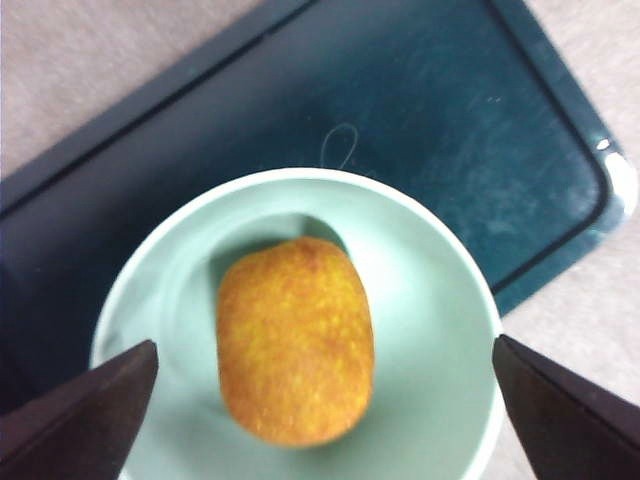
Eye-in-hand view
**Question:** What distance is the orange-brown fruit at <295, 341> from the camera at?
**Answer:** The camera is 14.3 cm from the orange-brown fruit at <295, 341>.

**Question:** Estimate the camera's range to the mint-green bowl at <430, 301>.
**Answer:** Close to 16.9 cm.

**Question:** What depth would a depth sensor at the camera report for pixel <361, 212>?
**Answer:** The depth is 16.4 cm.

